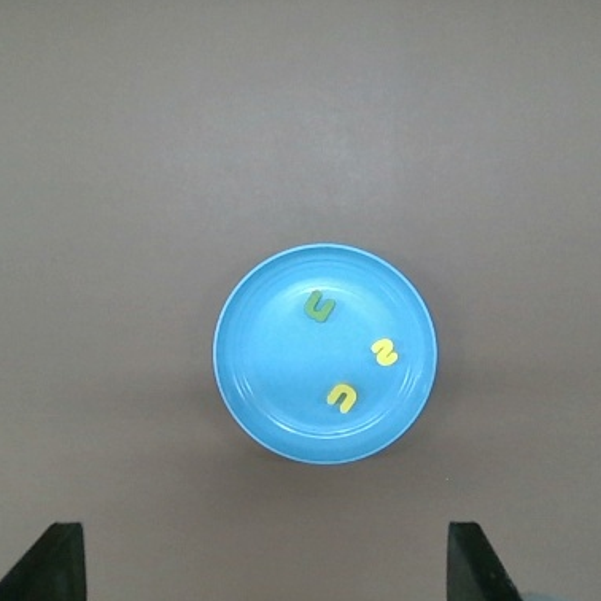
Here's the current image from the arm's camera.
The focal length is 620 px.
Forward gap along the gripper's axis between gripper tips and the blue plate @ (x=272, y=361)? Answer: ~39.8 centimetres
